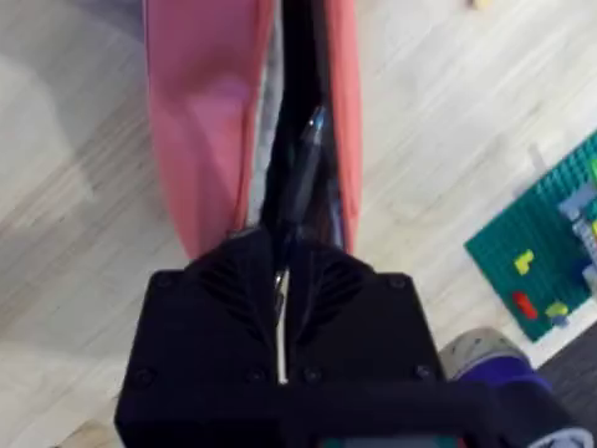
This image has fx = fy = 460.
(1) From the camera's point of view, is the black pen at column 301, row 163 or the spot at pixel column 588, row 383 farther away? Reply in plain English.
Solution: The spot at pixel column 588, row 383 sits farther back.
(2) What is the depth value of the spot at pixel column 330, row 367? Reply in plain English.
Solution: Maybe 133 millimeters.
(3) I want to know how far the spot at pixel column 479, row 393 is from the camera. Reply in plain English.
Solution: Roughly 113 millimeters.
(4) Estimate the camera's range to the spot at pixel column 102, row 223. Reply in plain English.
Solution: I'd estimate 263 millimeters.
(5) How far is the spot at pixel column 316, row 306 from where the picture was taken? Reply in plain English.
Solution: The camera is 155 millimeters from the spot at pixel column 316, row 306.
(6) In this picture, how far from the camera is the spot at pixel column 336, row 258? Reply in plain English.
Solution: Approximately 172 millimeters.
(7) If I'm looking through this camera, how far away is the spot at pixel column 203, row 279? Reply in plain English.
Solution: 163 millimeters or so.
